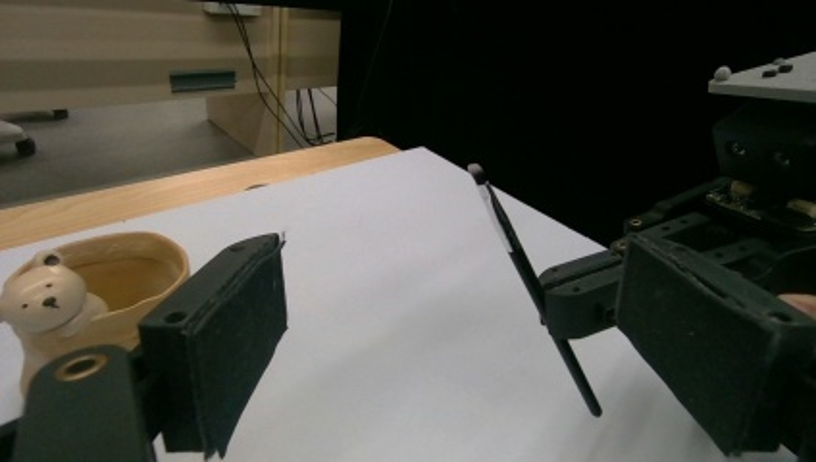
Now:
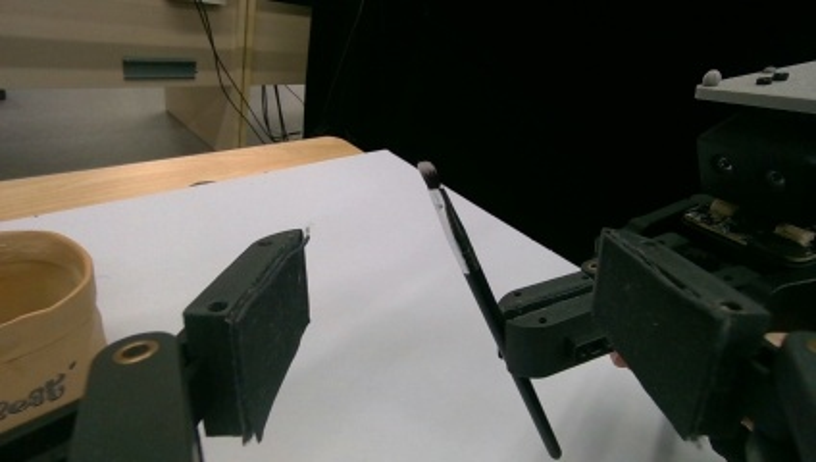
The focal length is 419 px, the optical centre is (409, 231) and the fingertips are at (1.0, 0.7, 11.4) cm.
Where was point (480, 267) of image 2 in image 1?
[521, 246]
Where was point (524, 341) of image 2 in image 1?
[561, 308]
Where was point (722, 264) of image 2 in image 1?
[739, 237]
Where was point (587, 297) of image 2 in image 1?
[615, 269]
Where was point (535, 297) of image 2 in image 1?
[570, 271]
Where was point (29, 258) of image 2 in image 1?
[136, 256]
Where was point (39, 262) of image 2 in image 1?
[143, 259]
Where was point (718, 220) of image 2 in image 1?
[737, 199]
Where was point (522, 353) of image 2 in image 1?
[560, 318]
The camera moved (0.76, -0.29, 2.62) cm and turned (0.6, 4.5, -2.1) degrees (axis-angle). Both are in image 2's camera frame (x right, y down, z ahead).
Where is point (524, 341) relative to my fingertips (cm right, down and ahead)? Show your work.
In image 1: (561, 308)
Lens distortion: small
With the camera's turn undone = (561, 308) rotated by (-0.6, -4.5, 2.1) degrees = (522, 315)
Disparity in y = 315 - 341 = -26 px
Pixels from centre = 315 - 231 = 84 px
Depth = (focal length × move down - pixels from centre × move ahead) / disparity = (419 × (-0.29) - 84 × 2.62) / (-26) = (-121.51 - 220.08) / (-26) = -341.59 / (-26) = 13.1 cm
Right of the camera = (x - centre x) × depth / focal length = (524 - 409) × 13.1 / 419 = 3.6 cm
Down from the camera = (y - centre y) × depth / focal length = (341 - 231) × 13.1 / 419 = 3.4 cm
Offset = (right, down, depth) - fingertips = (3.6, 3.4, 13.1) - (1.0, 0.7, 11.4) = (2.6, 2.7, 1.7) cm
Is that point where the fingertips would close? no
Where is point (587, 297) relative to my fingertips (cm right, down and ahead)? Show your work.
In image 1: (615, 269)
Lens distortion: small
With the camera's turn undone = (615, 269) rotated by (-0.6, -4.5, 2.1) degrees = (574, 279)
Disparity in y = 279 - 297 = -18 px
Pixels from centre = 279 - 231 = 48 px
Depth = (focal length × move down - pixels from centre × move ahead) / disparity = (419 × (-0.29) - 48 × 2.62) / (-18) = (-121.51 - 125.76) / (-18) = -247.27 / (-18) = 13.7 cm
Right of the camera = (x - centre x) × depth / focal length = (587 - 409) × 13.7 / 419 = 5.8 cm
Down from the camera = (y - centre y) × depth / focal length = (297 - 231) × 13.7 / 419 = 2.2 cm
Offset = (right, down, depth) - fingertips = (5.8, 2.2, 13.7) - (1.0, 0.7, 11.4) = (4.8, 1.5, 2.3) cm
Is that point where the fingertips would close? no
